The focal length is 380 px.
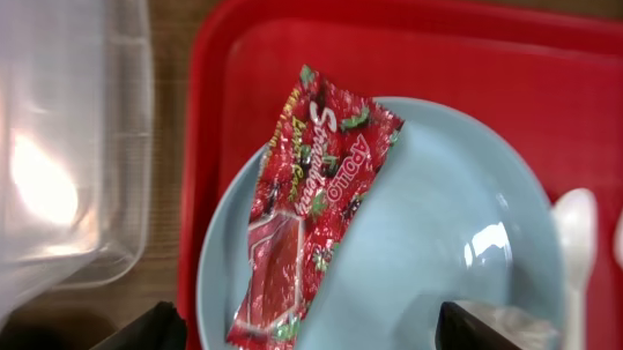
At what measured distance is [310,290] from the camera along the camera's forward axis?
0.584 feet

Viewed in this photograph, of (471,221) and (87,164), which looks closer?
(87,164)

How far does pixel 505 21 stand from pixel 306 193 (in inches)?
5.70

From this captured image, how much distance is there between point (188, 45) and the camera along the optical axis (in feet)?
0.617

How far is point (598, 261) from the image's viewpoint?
0.218 m

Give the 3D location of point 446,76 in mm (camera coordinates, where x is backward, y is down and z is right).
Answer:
(-209, -54, 75)

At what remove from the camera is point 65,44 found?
17.8cm

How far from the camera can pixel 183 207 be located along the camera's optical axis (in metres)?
0.173

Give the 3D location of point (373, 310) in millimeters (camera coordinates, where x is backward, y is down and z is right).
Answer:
(-193, 71, 33)

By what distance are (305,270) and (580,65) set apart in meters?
0.202

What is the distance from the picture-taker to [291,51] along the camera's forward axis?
0.197 metres

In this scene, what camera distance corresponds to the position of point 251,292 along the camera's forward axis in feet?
0.577

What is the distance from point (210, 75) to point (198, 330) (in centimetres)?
12.2

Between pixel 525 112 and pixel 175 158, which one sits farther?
pixel 525 112

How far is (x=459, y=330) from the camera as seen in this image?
8.0 cm

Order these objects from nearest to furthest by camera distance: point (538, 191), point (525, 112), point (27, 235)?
point (27, 235), point (538, 191), point (525, 112)

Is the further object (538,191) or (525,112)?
(525,112)

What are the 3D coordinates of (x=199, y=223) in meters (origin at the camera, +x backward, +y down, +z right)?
(-0.175, 0.023, -0.053)

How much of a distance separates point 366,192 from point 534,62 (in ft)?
0.416

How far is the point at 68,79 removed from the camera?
0.176 m

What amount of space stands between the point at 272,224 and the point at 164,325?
0.091 meters

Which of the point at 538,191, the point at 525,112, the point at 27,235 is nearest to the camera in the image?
the point at 27,235

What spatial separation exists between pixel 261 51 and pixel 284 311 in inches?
5.13
